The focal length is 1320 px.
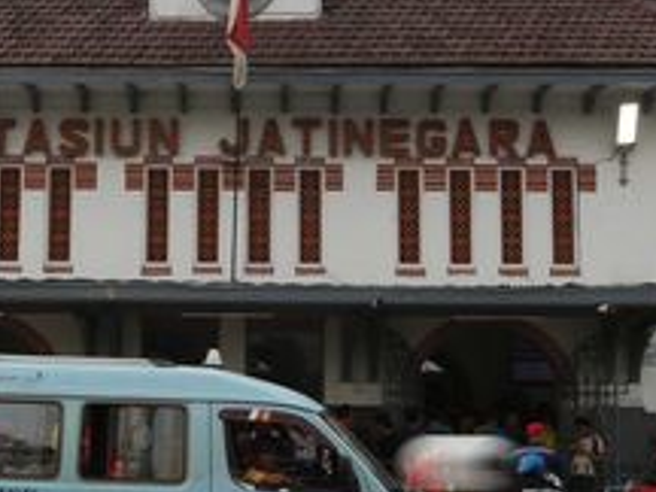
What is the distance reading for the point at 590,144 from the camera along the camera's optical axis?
20360 millimetres

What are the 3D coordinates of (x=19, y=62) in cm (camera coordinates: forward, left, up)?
(1949, 461, 275)

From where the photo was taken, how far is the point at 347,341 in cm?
2005

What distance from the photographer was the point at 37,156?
20.0 meters

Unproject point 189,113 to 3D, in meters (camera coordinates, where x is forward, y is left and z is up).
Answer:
(20.06, 2.11, 2.01)

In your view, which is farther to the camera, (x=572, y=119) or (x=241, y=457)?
(x=572, y=119)

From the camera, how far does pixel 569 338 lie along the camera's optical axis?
803 inches

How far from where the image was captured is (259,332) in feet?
67.2

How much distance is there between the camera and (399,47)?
19960mm

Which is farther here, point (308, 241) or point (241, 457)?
point (308, 241)

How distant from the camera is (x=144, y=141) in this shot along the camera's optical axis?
20034 millimetres

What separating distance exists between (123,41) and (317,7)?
307 centimetres

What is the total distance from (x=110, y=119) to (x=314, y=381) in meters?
5.07

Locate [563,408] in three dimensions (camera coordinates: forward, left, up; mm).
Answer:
(20436, -3548, -2466)

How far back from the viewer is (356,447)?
9.63 m

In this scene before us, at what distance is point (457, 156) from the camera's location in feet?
66.4

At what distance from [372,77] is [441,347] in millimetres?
6428

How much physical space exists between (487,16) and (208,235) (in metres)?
5.56

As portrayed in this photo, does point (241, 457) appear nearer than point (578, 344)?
Yes

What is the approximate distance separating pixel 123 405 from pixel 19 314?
10.8 m

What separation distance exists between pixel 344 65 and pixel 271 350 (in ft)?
14.9
